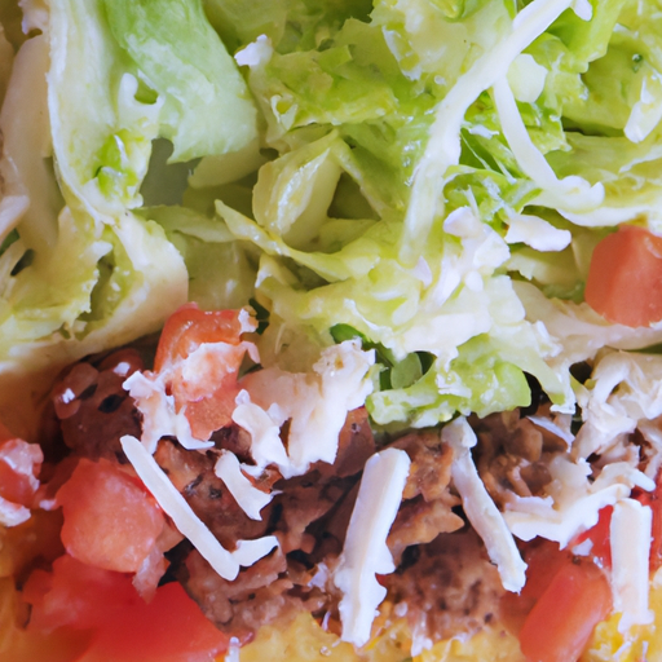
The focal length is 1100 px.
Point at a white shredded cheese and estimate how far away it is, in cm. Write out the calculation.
Location: (370, 542)
Edge pixels: (349, 640), (388, 449)
Apparent span = sqrt((388 - 349)^2 + (640 - 449)^2) = 195 px
Physical span: about 2.4 cm
Distance from the camera = focal length * physical span / apparent span = 1100 * 2.4 / 195 = 13.5 cm
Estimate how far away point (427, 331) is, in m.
0.135
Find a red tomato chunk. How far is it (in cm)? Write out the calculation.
Location: (107, 517)
Edge pixels: (76, 466), (138, 568)
Apparent span = sqrt((138 - 76)^2 + (568 - 466)^2) = 119 px
Physical span: about 1.4 cm
Distance from the camera = focal length * physical span / apparent span = 1100 * 1.4 / 119 = 12.9 cm
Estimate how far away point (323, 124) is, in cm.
13.3
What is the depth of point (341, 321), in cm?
13.2
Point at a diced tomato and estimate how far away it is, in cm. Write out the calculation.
Location: (206, 374)
Edge pixels: (194, 304), (207, 437)
Apparent span = sqrt((207 - 194)^2 + (437 - 304)^2) = 134 px
Physical span: about 1.6 cm
Distance from the camera = focal length * physical span / apparent span = 1100 * 1.6 / 134 = 13.1 cm
